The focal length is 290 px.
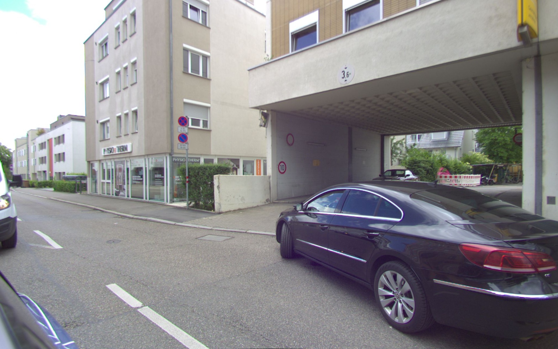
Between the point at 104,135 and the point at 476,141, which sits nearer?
the point at 104,135

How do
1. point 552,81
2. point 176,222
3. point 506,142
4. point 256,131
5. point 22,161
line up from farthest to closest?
point 22,161 > point 506,142 > point 256,131 > point 176,222 > point 552,81

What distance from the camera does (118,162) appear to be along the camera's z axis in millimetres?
19199

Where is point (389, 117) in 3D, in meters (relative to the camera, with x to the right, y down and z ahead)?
(5.89, -2.79, 14.88)

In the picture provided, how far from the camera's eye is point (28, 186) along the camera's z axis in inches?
1576

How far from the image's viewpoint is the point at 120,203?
50.7 feet

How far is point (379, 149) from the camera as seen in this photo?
21.0 metres

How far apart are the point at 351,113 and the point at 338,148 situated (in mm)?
3389

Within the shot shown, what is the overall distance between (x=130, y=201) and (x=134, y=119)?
4803mm

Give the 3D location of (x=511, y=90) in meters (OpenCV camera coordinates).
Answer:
(8.23, -2.82, 10.10)

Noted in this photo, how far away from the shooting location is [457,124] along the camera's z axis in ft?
56.4

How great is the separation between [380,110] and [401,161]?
1591 cm

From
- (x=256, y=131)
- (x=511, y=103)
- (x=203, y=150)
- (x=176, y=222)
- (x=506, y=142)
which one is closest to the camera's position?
(x=176, y=222)

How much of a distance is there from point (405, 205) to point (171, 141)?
13216mm

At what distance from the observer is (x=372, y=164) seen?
2018cm

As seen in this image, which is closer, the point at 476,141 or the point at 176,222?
the point at 176,222

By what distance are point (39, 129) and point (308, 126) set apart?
7947 cm

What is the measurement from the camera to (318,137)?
15.3 m

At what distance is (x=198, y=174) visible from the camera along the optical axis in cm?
1145

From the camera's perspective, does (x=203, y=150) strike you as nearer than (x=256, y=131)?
Yes

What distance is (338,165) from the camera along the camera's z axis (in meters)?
16.8

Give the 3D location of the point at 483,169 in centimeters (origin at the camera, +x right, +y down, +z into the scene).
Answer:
(2433, -43, 3384)

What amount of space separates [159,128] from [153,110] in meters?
1.11
